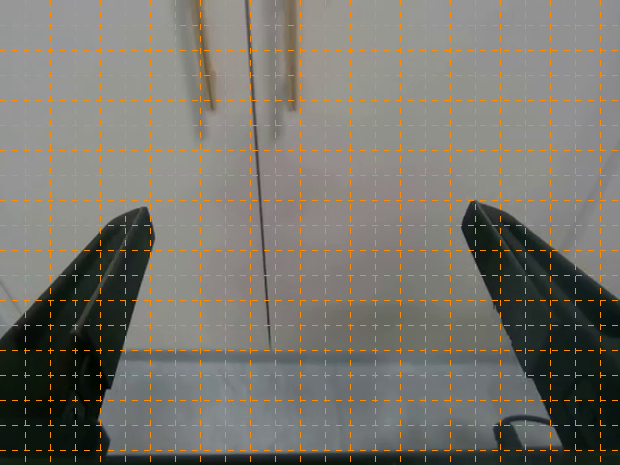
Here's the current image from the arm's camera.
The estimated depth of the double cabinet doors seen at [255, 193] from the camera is 19.6 inches.
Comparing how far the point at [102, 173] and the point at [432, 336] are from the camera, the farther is the point at [432, 336].
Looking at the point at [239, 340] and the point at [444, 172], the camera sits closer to the point at [444, 172].
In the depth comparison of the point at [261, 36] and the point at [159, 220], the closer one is the point at [261, 36].
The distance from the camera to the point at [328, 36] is 15.2 inches.
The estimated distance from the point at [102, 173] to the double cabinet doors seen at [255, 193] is 7.0 inches.
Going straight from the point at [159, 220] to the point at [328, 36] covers 11.6 inches.
